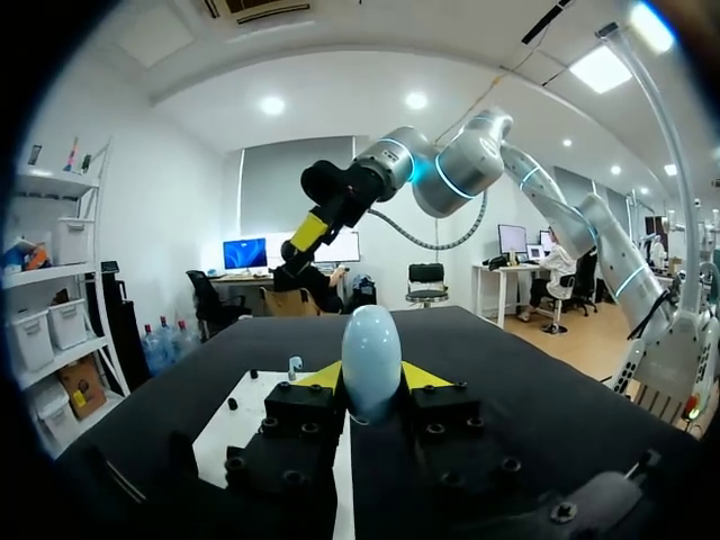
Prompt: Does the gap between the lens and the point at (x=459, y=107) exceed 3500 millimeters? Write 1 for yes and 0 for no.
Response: 0

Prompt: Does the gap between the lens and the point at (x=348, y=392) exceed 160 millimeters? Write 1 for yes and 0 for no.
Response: 0

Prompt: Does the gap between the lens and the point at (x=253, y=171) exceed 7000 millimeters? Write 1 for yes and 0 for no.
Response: 0

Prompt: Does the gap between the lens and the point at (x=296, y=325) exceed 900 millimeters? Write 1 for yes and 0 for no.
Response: 0

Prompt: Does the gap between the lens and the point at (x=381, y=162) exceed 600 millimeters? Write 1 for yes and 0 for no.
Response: 0

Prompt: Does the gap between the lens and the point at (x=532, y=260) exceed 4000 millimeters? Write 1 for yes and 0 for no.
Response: 0

